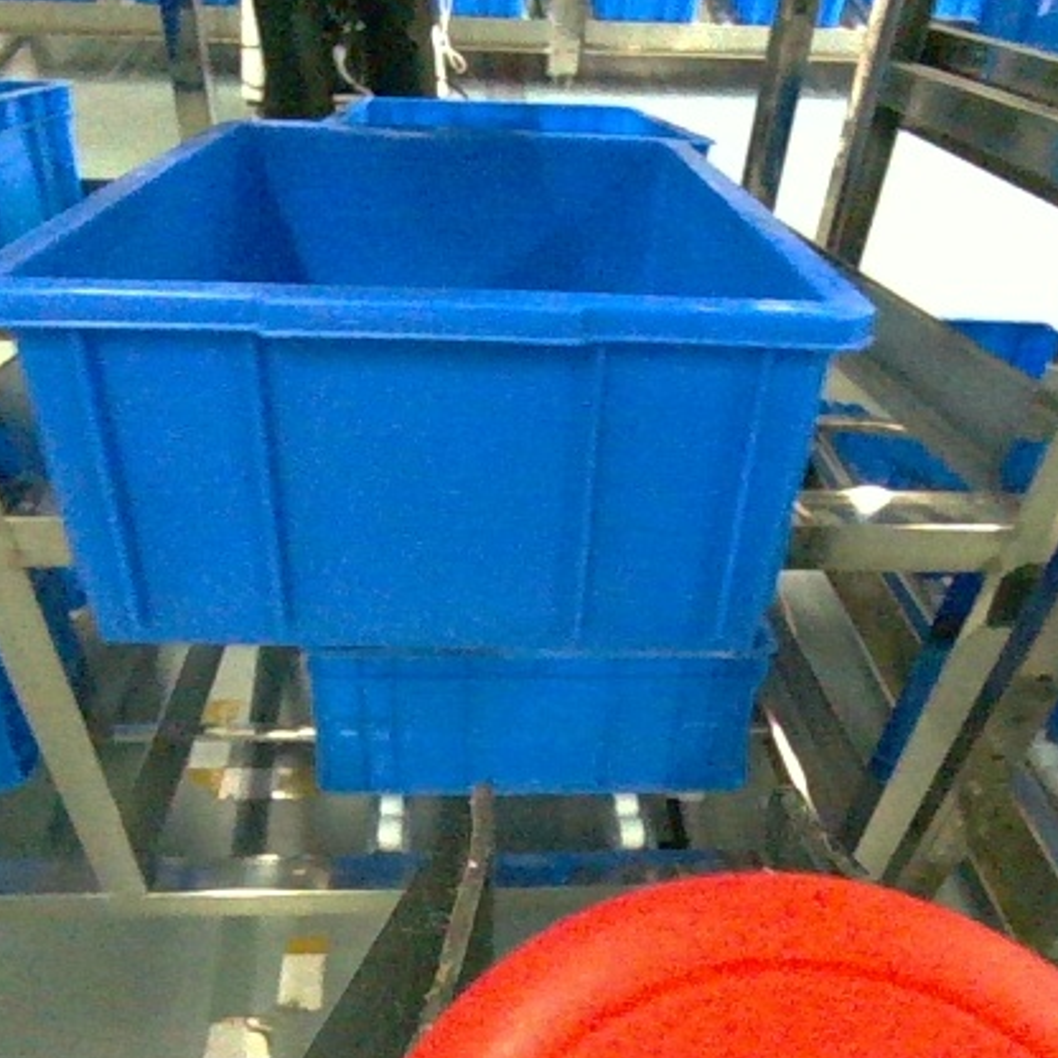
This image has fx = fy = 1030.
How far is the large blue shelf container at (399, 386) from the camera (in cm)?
41.6
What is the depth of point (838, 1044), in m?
0.071
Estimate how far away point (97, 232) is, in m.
0.479
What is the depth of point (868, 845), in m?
0.907
